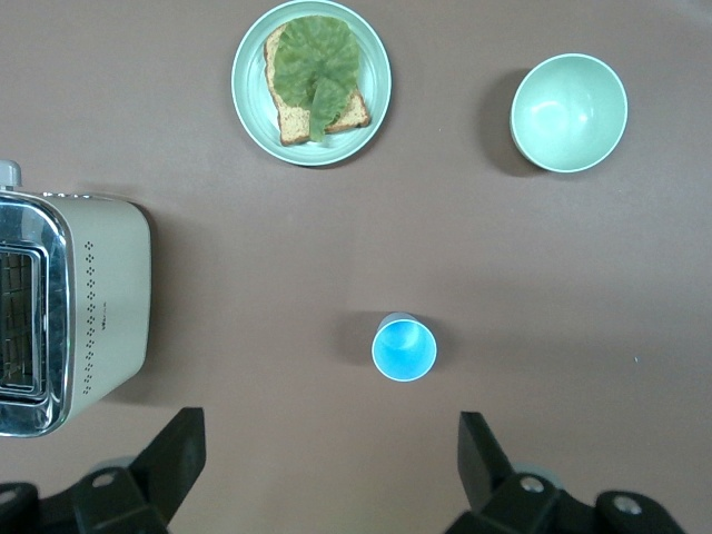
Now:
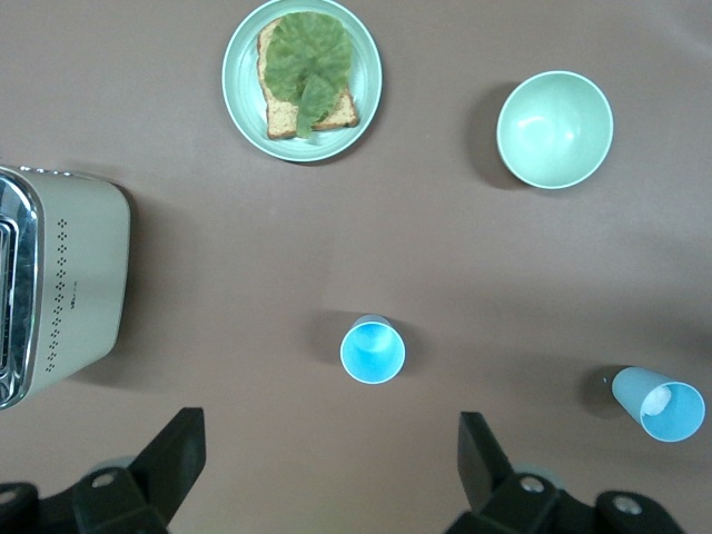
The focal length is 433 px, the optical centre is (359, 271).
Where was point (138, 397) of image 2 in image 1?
[171, 413]
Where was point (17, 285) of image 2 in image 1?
[51, 310]
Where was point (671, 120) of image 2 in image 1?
[684, 94]
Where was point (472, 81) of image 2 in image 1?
[481, 71]
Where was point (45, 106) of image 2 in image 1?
[57, 131]
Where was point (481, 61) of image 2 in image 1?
[488, 51]
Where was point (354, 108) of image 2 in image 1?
[365, 108]
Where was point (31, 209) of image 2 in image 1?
[59, 234]
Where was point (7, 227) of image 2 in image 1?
[36, 253]
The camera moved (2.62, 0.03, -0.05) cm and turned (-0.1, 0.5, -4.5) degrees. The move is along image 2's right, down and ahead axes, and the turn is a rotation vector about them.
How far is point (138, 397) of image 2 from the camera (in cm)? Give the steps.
Same point in image 1: (171, 413)
Lens distortion: small
Without the rotation = (171, 413) rotated by (0.1, -0.5, 4.5) degrees = (156, 397)
Shift in x = 156 - 138 = 18 px
Pixels from centre = 156 - 359 = -203 px
Depth = (focal length * move right - pixels from centre * move ahead) / shift = (433 * 2.62 - (-203) * (-0.05)) / 18 = (1134.46 - 10.15) / 18 = 1124.31 / 18 = 62.5 cm
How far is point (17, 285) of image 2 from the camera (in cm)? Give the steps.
Same point in image 1: (51, 310)
Lens distortion: small
Without the rotation = (51, 310) rotated by (0.1, -0.5, 4.5) degrees = (43, 285)
Shift in x = 43 - 17 = 26 px
Pixels from centre = 43 - 359 = -316 px
Depth = (focal length * move right - pixels from centre * move ahead) / shift = (433 * 2.62 - (-316) * (-0.05)) / 26 = (1134.46 - 15.8) / 26 = 1118.66 / 26 = 43.0 cm
